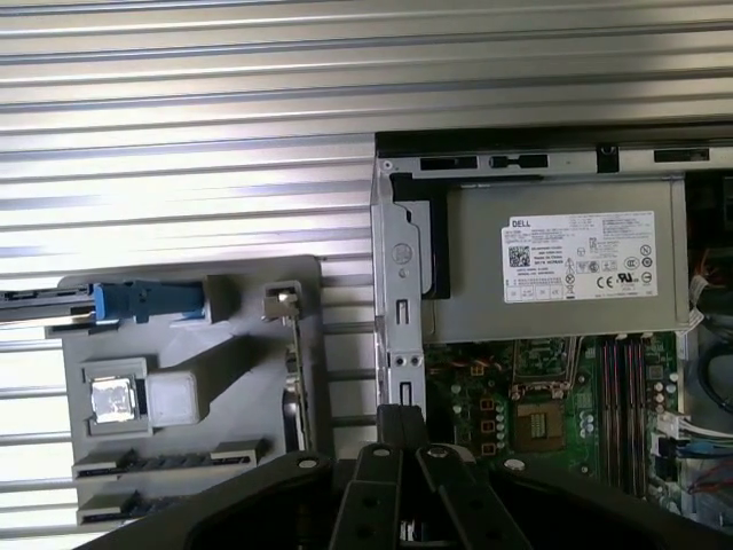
Input: How far back from the lens is the spot at (351, 164)? Report lengths in metres. Digits only.
Output: 0.376
Input: From the camera, how far is the spot at (253, 317)? Report lengths in metres. Digits only.
Output: 0.373
Input: How much is the distance from the spot at (229, 323) to the spot at (60, 95)? Report lengths in metres. Digits only.
Output: 0.239
Input: From this vantage point, how far off is the spot at (60, 95)? Report lengths in metres. Digits only.
Output: 0.375
Input: What is the depth value of the spot at (556, 112)? Report lengths in metres. Digits only.
Output: 0.374
Input: Straight-line distance, the spot at (30, 185) to the spot at (556, 112)? Report lengths in metres. Digits only.
Output: 0.444
Input: Please determine how far apart the spot at (253, 317) and the spot at (351, 164) are. Report lengths in metres. Digits only.
Output: 0.150
